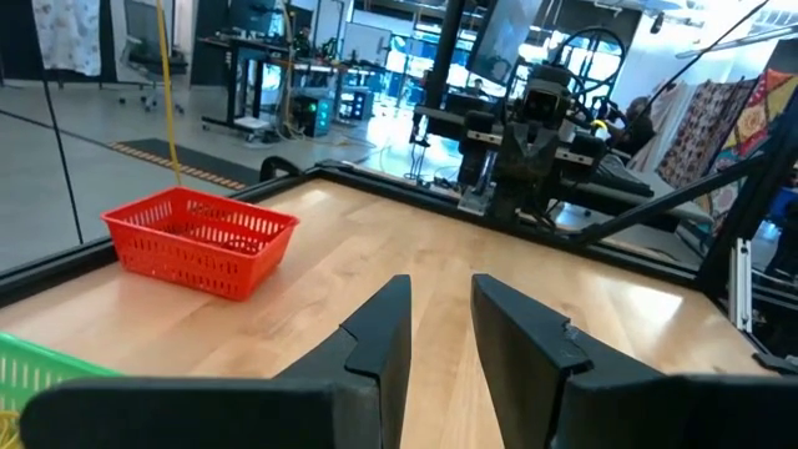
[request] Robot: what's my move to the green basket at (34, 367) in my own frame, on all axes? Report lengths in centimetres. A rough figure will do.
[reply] left by 20, then down by 8, then forward by 7
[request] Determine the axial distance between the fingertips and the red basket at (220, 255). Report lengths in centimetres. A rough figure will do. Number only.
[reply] 23
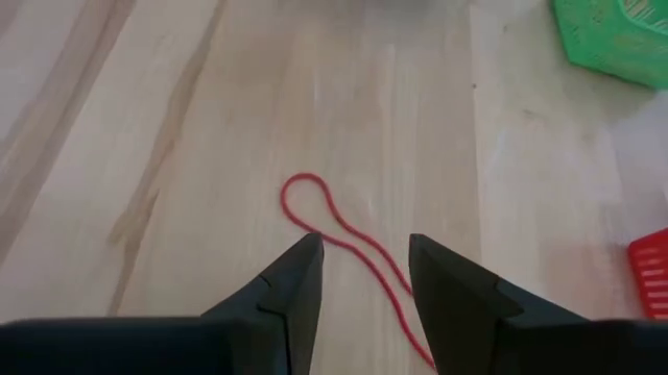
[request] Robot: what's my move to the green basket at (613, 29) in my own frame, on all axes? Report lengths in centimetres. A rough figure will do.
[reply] right by 21, then up by 8, then forward by 20
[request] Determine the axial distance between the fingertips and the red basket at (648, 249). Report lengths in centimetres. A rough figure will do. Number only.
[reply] 11
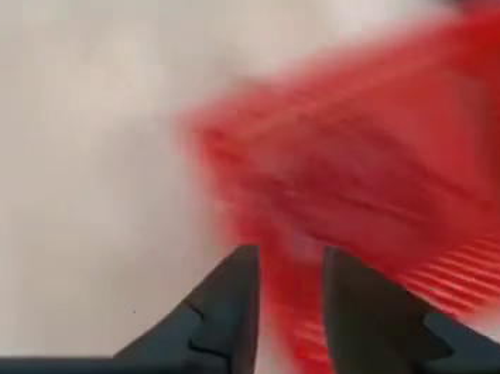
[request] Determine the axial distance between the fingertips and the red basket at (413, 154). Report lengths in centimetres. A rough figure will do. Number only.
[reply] 13
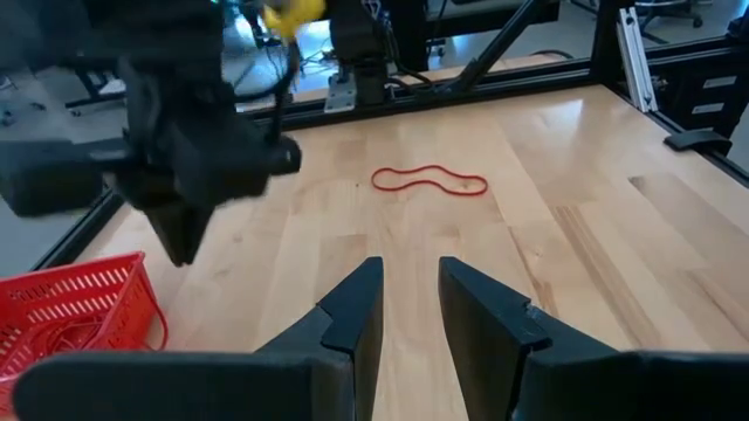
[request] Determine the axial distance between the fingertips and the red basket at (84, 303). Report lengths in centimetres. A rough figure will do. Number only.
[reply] 20
